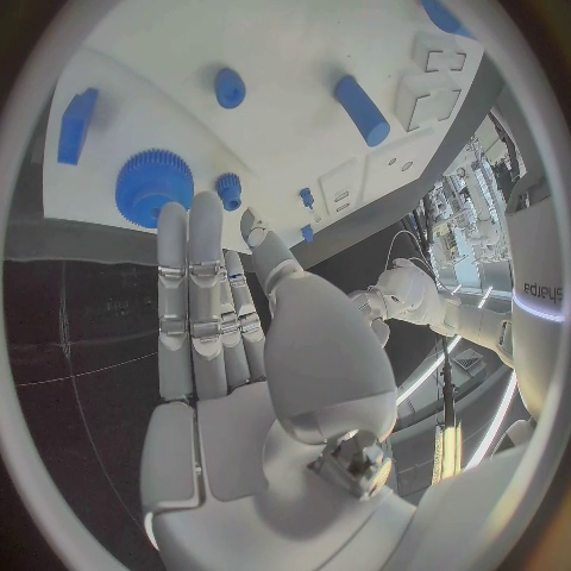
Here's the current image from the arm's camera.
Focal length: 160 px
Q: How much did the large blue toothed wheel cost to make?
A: I can't tell from the photo what the large blue toothed wheel cost to make.
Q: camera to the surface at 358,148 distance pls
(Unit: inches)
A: Roughly 5.4 inches.
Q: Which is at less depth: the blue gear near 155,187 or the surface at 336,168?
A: Pretty sure it's the blue gear near 155,187.
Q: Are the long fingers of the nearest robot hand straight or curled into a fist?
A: The long fingers are held out mostly straight.
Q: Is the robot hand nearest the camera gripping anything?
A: No, the robot hand nearest the camera doesn't appear to be gripping anything.
